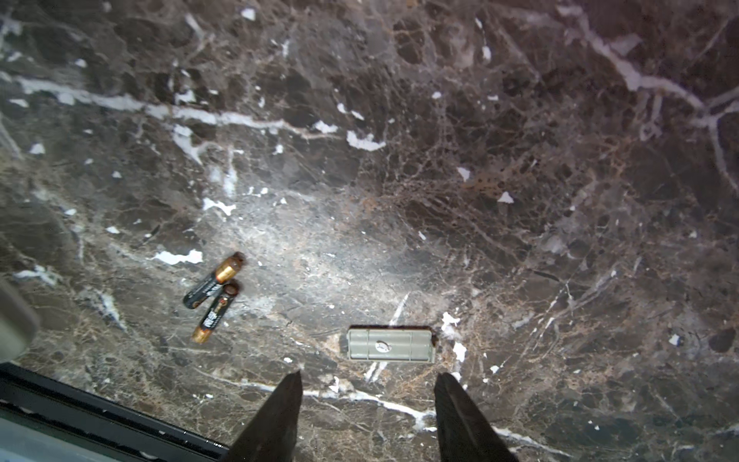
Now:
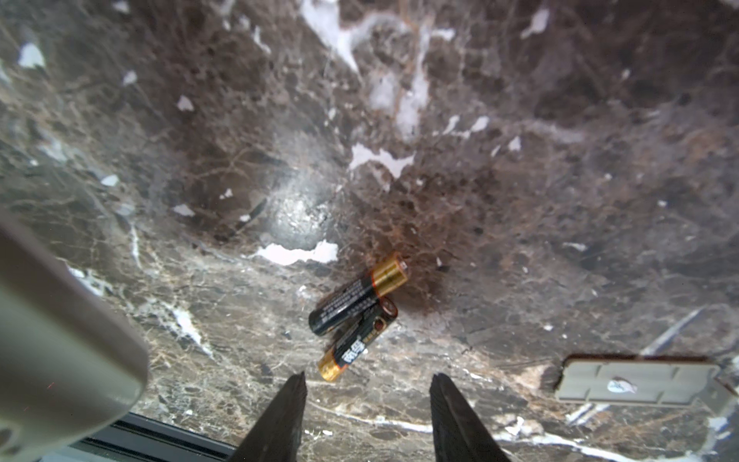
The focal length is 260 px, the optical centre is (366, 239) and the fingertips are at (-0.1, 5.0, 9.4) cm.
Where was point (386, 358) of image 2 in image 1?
[240, 330]
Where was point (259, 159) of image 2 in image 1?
[155, 203]
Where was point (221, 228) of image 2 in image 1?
[134, 241]
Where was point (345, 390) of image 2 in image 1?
[218, 357]
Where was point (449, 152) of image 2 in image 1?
[252, 203]
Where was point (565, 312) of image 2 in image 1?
[338, 296]
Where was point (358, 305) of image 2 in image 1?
[212, 288]
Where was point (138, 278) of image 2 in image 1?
[80, 272]
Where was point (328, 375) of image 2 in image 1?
[197, 338]
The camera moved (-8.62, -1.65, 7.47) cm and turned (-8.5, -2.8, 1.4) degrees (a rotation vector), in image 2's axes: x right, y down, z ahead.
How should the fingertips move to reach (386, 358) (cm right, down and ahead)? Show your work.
Same point in image 1: (240, 330)
Lens distortion: small
Without the rotation = (240, 330) rotated by (8.5, 2.8, -1.4) degrees = (262, 290)
Parallax in x = 262 - 386 = -124 px
Pixels from centre = 262 - 366 = -104 px
Depth = (focal length × move right - pixels from centre × move ahead) / parallax = (260 × (-8.62) - (-104) × 7.47) / (-124) = (-2241.2 - (-776.88)) / (-124) = -1464.32 / (-124) = 11.8 cm
Right of the camera ≈ 0.9 cm
Down from the camera ≈ 5.1 cm
Offset = (right, down, depth) - fingertips = (0.9, 5.1, 11.8) - (-0.1, 5.0, 9.4) = (1.0, 0.1, 2.4) cm
Between the fingers? no
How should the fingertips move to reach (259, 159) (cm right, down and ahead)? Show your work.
Same point in image 1: (155, 203)
Lens distortion: small
Without the rotation = (155, 203) rotated by (8.5, 2.8, -1.4) degrees = (168, 170)
Parallax in x = 168 - 259 = -91 px
Pixels from centre = 168 - 366 = -198 px
Depth = (focal length × move right - pixels from centre × move ahead) / parallax = (260 × (-8.62) - (-198) × 7.47) / (-91) = (-2241.2 - (-1479.06)) / (-91) = -762.14 / (-91) = 8.4 cm
Right of the camera ≈ -3.5 cm
Down from the camera ≈ -2.4 cm
Offset = (right, down, depth) - fingertips = (-3.5, -2.4, 8.4) - (-0.1, 5.0, 9.4) = (-3.4, -7.4, -1.0) cm
Between the fingers? no
